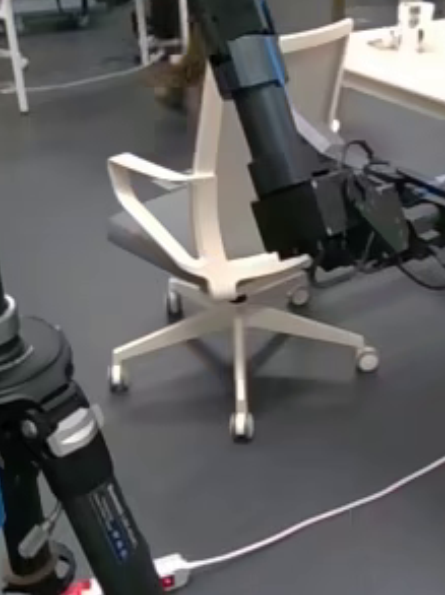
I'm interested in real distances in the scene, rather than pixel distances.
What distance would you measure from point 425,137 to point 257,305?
199.1cm

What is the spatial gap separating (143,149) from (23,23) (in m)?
2.892

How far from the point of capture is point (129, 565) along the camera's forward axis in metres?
0.568

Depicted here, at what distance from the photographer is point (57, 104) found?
4.663m

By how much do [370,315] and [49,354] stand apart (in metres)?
1.967

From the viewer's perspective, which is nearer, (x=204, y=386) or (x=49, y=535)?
(x=49, y=535)

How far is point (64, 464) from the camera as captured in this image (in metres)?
0.542

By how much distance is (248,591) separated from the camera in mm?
1607

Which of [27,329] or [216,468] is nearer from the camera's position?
[27,329]

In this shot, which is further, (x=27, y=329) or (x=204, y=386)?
(x=204, y=386)

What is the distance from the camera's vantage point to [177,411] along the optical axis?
2128mm

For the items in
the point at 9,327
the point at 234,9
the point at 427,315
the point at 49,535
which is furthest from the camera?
the point at 427,315

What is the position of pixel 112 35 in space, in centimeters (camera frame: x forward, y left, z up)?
(598.4, 81.3, 196.5)

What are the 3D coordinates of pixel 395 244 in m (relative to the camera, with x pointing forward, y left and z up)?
(0.491, -0.108, 0.033)

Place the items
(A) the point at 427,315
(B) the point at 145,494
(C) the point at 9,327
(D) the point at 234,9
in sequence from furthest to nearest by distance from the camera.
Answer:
(A) the point at 427,315
(B) the point at 145,494
(C) the point at 9,327
(D) the point at 234,9

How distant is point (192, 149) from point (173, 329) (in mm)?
1821

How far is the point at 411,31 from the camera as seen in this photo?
218.5cm

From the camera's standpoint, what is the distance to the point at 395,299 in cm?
252.1

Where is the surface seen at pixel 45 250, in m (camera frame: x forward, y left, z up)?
(2.940, 0.626, 0.172)

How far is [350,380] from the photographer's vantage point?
2162mm

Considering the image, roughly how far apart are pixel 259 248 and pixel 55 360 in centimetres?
133.1

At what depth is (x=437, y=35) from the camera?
7.768ft

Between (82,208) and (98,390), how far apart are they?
125.6 centimetres
